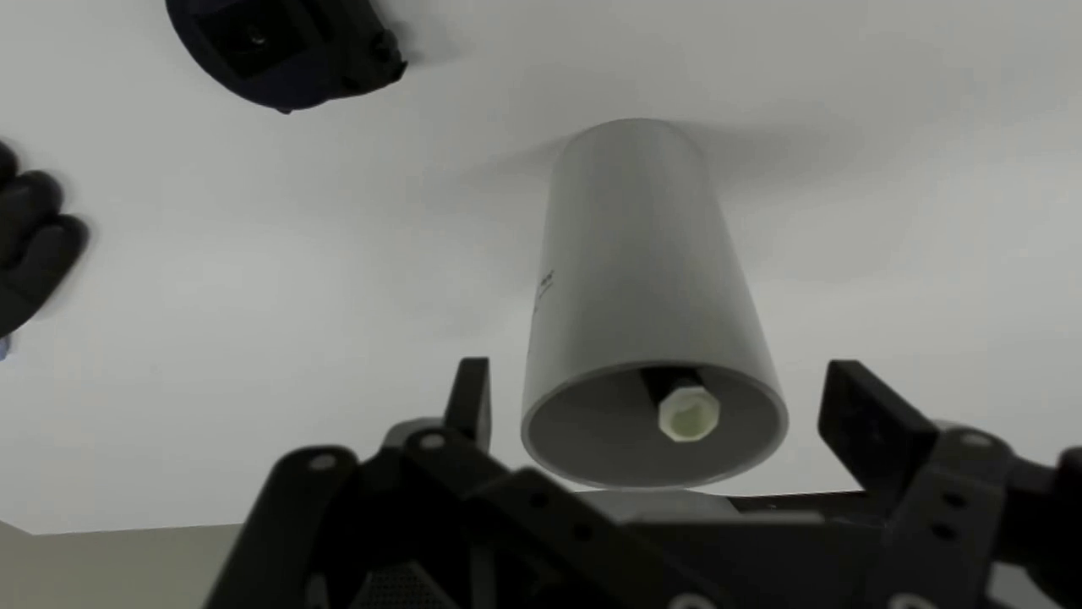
**Across, is the upright mug cup bigger than 2 inches?**
yes

**Length of the upright mug cup (longest side)? Reply in plain English.**
The longest measurement of the upright mug cup is around 5.7 inches.

**how big is the marker lengthwise
Reply in plain English.**
Lengthwise, the marker comes in at around 0.8 inches.

**I'd like to know the width of the marker. Reply in plain English.**
For the marker, the width is 0.6 inches.

**Looking at this photo, is the table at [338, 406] or the upright mug cup farther from where the picture was taken? Reply in plain English.**
Comparing the upright mug cup and the table, the more distant object is the table.

